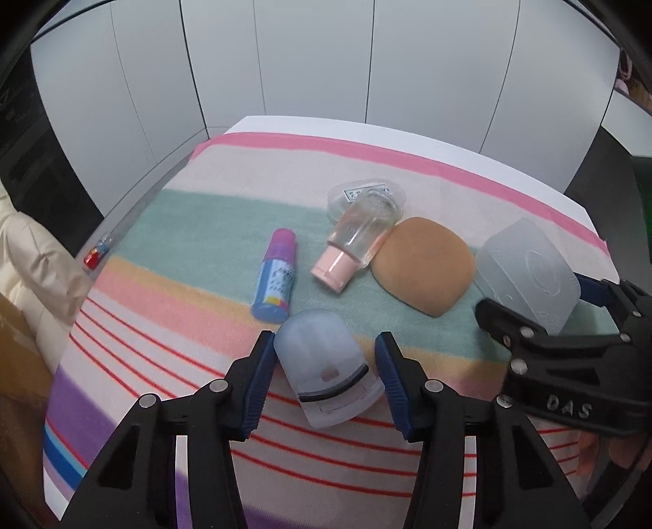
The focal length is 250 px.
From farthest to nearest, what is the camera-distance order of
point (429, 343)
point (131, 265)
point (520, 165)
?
point (520, 165) > point (131, 265) > point (429, 343)

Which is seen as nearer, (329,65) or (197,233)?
(197,233)

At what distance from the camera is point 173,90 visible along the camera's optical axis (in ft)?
2.57

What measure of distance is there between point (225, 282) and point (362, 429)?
0.371 feet

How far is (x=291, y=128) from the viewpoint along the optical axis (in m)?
0.26

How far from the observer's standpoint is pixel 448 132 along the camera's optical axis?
73.5 centimetres

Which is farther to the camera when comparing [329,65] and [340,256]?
[329,65]

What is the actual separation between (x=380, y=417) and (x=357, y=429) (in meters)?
0.01

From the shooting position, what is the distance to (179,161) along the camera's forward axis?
105.6 cm

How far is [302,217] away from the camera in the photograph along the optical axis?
0.17m

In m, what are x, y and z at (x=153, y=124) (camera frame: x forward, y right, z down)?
(0.794, -0.788, -0.696)

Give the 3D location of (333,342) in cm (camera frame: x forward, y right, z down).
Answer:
(10.7, 0.4, 3.0)

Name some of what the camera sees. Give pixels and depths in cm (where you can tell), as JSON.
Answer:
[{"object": "blue tube", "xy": [275, 281], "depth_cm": 12.6}, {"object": "frosted eyelash curler case", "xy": [326, 366], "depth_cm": 10.1}, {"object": "clear bottle", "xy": [359, 240]}, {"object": "striped towel", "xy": [171, 326], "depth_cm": 12.8}]

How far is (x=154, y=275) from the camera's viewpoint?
0.15 metres

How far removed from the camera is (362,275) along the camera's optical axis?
147mm

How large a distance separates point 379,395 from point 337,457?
3.8 cm

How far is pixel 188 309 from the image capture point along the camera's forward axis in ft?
0.44

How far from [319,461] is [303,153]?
0.24m
